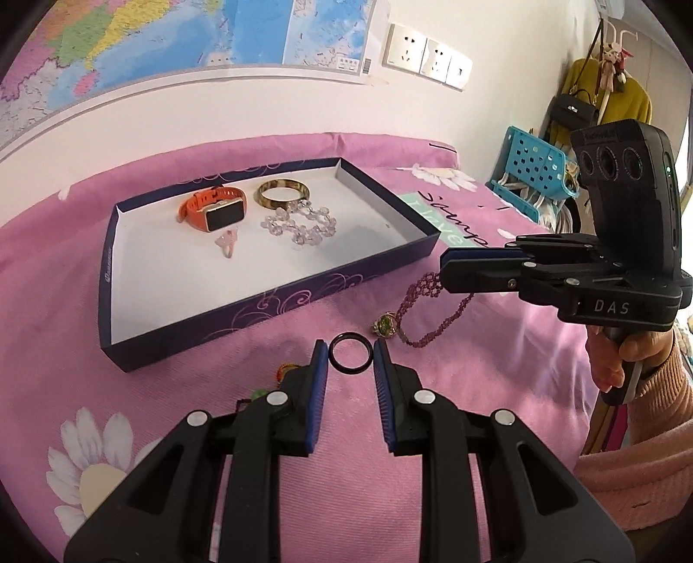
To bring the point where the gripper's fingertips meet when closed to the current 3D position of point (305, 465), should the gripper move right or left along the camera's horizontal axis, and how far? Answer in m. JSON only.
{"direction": "left", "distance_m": 0.024}

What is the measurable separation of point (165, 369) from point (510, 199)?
3.196 feet

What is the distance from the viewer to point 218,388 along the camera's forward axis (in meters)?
0.139

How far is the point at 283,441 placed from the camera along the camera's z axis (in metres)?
0.065

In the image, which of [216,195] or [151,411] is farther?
[216,195]

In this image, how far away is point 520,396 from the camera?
0.168 m

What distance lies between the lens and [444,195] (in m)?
0.393

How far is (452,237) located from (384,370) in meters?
0.261

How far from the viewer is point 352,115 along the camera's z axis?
0.397 metres

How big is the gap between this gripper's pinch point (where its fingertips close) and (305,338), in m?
0.056

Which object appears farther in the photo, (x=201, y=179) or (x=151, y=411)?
(x=201, y=179)

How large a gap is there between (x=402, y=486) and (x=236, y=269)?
0.198 metres

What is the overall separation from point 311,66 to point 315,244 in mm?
285

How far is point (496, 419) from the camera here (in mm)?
64

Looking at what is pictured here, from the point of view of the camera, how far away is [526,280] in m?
0.111

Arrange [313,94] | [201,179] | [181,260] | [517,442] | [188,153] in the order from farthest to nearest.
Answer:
[313,94] → [188,153] → [201,179] → [181,260] → [517,442]

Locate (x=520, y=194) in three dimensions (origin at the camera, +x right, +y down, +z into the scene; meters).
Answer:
(0.594, -0.295, 0.747)

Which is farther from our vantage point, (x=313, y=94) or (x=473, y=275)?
(x=313, y=94)

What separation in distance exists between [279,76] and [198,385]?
0.383 meters

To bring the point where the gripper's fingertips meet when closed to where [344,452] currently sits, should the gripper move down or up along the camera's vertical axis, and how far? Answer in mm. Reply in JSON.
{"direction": "down", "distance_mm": 63}

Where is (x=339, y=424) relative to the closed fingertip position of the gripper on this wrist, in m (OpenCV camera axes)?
(-0.005, 0.050, 0.010)

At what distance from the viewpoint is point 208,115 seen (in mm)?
272

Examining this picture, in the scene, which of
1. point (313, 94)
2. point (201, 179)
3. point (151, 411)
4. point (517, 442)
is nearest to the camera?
point (517, 442)

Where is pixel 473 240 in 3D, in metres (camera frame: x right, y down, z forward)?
(0.164, -0.052, 0.320)

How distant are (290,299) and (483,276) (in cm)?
12.3

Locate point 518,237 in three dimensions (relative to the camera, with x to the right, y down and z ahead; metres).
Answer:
(0.122, -0.030, 0.163)

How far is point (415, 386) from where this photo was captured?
8.5 centimetres
